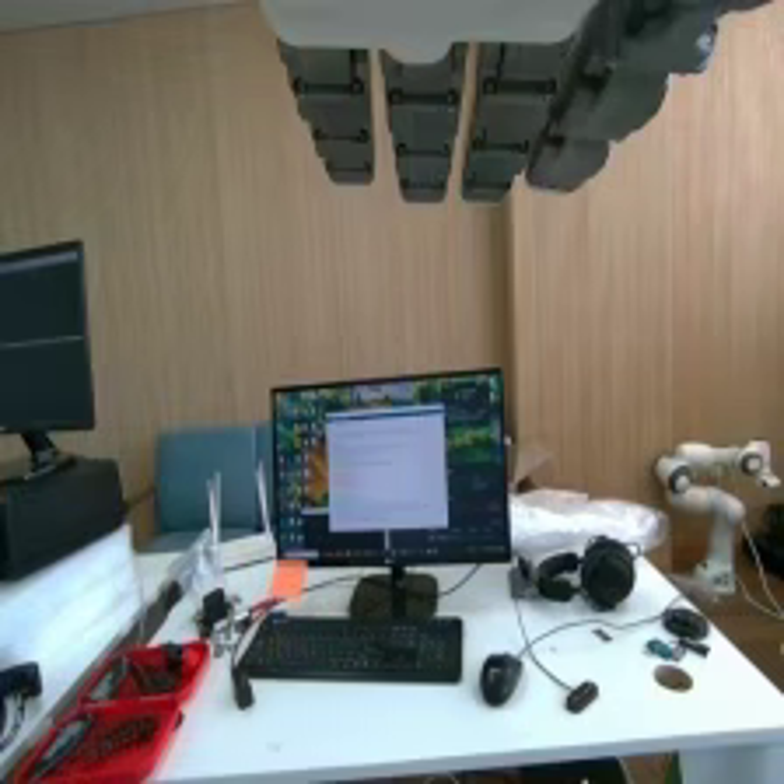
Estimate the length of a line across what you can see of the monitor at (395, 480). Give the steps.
Actual size ≈ 53.9 cm
Edge pixels: (273, 486), (504, 475)
Apparent size = √((504 − 273)² + (486 − 475)²) = 231 px
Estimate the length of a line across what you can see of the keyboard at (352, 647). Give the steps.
Actual size ≈ 43.2 cm
Edge pixels: (250, 646), (460, 650)
Apparent size = √((460 − 250)² + (650 − 646)²) = 210 px
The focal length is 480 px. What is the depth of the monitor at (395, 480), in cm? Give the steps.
Depth = focal length × actual size / apparent size = 480 × 53.9 / 231 = 112.0 cm
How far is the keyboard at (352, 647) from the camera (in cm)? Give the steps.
Depth = focal length × actual size / apparent size = 480 × 43.2 / 210 = 98.7 cm
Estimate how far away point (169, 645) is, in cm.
97.5
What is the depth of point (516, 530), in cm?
110.9
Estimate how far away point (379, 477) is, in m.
1.103
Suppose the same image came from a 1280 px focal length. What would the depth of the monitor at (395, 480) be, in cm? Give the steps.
Depth = focal length × actual size / apparent size = 1280 × 53.9 / 231 = 298.7 cm
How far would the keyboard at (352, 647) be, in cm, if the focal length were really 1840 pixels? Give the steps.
Depth = focal length × actual size / apparent size = 1840 × 43.2 / 210 = 378.5 cm
